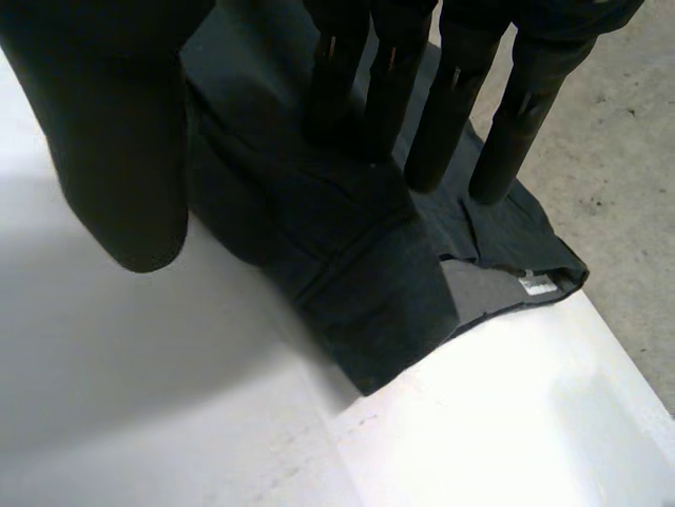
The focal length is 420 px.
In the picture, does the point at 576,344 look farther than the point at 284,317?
Yes

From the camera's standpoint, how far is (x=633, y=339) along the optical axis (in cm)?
53.3

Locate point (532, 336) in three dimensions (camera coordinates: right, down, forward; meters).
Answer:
(0.148, 0.065, 0.310)

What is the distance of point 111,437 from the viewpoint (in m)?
0.096

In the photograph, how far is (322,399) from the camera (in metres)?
0.140

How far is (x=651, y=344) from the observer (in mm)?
523

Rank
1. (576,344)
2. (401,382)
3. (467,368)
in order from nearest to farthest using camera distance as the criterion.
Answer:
(401,382)
(467,368)
(576,344)

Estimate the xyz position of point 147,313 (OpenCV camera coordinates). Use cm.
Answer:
(-5.2, 1.8, 11.6)

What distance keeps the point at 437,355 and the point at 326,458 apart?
9.3cm

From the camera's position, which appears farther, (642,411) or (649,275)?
(649,275)

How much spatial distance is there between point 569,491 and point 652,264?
419 millimetres

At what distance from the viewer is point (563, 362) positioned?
1.069 ft

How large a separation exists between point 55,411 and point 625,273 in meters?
0.623

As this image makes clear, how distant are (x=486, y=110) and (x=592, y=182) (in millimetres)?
180

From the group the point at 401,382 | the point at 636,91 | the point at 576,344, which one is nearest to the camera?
the point at 401,382

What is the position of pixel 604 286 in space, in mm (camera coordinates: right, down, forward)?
(360, 49, 548)

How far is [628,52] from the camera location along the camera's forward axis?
1.682 feet

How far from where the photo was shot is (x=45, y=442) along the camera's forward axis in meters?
0.088

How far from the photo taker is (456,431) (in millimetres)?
180

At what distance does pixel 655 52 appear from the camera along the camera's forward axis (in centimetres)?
49.7

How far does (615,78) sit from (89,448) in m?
0.651

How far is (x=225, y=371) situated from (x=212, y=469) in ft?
0.087
